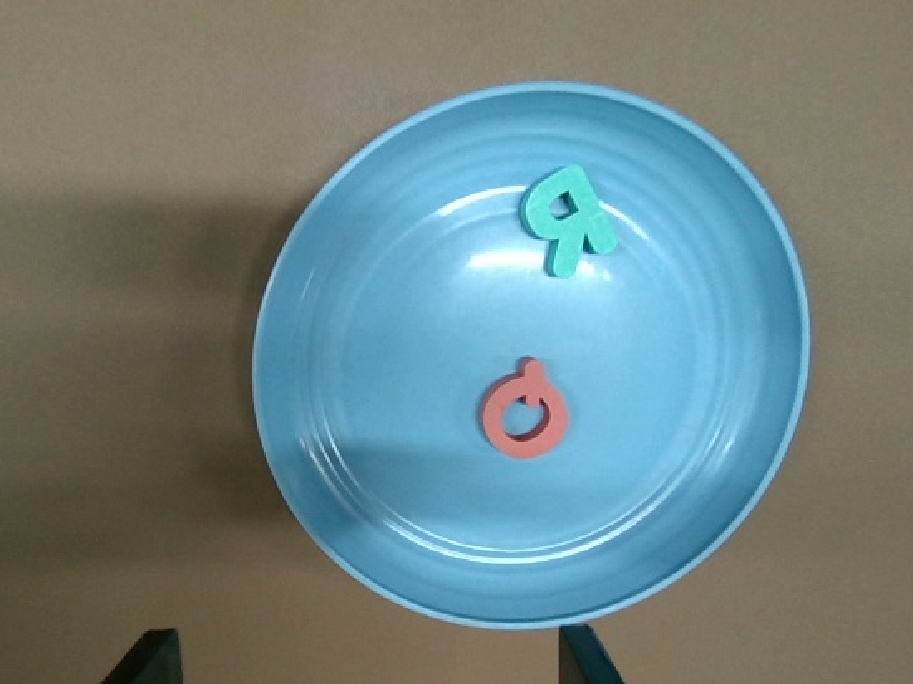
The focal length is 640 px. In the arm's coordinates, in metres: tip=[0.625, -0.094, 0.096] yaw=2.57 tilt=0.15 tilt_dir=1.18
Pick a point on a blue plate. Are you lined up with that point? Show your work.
Blue plate: at (412, 291)
Going straight down, the gripper lands at: (376, 493)
Error right in the picture ≈ 0.015 m
Error up in the picture ≈ 0.078 m
Picture right, in the arm's axes = (cos(yaw), sin(yaw)) = (cos(2.57), sin(2.57)) = (-0.841, 0.541)
Picture up, in the arm's axes = (-sin(yaw), cos(yaw)) = (-0.541, -0.841)
Move = error right · picture right + error up · picture up = 0.015 · (-0.841, 0.541) + 0.078 · (-0.541, -0.841) = (-0.055, -0.057) m
Goal = tip + move = (0.625, -0.094) + (-0.055, -0.057) = (0.570, -0.151) m
Distance to move = √((-0.055)² + (-0.057)²) = 0.079 m
Lined up (within 0.02 m)? 0.079 ≥ 0.02, so no
